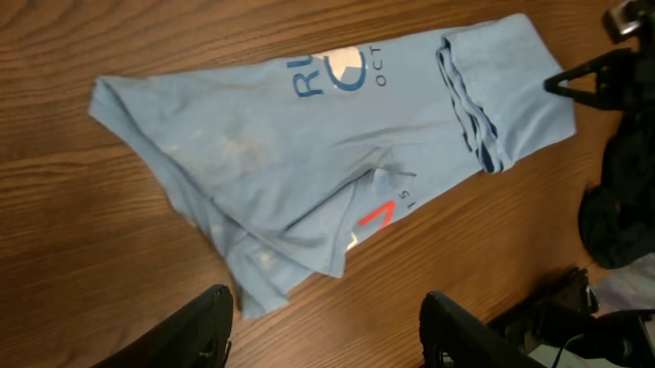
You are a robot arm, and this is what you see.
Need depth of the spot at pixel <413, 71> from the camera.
The spot at pixel <413, 71> sits about 426 mm away.
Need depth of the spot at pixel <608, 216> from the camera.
The spot at pixel <608, 216> sits about 642 mm away.
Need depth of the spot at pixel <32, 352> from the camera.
The spot at pixel <32, 352> sits about 269 mm away.
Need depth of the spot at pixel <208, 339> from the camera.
The spot at pixel <208, 339> sits about 78 mm away.
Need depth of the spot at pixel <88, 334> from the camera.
The spot at pixel <88, 334> sits about 285 mm away.
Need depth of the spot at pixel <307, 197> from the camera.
The spot at pixel <307, 197> sits about 371 mm away.
